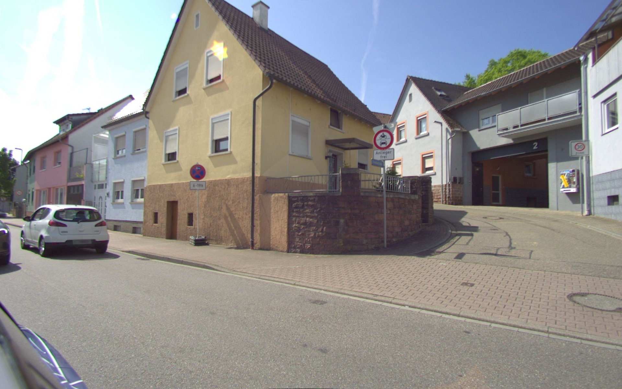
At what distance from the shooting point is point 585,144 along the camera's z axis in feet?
43.4

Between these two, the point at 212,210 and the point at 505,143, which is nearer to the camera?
the point at 212,210

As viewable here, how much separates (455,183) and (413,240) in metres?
12.7

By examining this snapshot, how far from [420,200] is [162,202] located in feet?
36.0

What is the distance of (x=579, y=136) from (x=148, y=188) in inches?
790

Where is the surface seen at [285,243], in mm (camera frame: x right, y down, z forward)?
(-622, 1462, 9666)

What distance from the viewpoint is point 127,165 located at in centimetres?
1781

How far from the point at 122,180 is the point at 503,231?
725 inches

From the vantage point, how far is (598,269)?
6120mm

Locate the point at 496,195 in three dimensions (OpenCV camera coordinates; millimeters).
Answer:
(12882, 144, 21871)

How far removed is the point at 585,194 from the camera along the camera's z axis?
47.0 feet

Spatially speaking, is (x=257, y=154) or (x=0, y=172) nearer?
(x=257, y=154)

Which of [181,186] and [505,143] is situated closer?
[181,186]

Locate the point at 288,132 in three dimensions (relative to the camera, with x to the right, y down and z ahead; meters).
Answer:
(-0.64, -2.11, 11.58)

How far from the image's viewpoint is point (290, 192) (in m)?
11.6

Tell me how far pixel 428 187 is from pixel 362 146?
4.71 m

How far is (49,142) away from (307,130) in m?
27.2

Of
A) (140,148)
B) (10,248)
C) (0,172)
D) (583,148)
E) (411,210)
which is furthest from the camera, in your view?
(0,172)

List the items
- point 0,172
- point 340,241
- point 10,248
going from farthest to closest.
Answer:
point 0,172, point 10,248, point 340,241

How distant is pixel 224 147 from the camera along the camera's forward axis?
12.5m

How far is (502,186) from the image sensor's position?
22.0m

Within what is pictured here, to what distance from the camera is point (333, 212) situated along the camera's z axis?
29.1 feet

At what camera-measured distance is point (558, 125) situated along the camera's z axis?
14948 mm
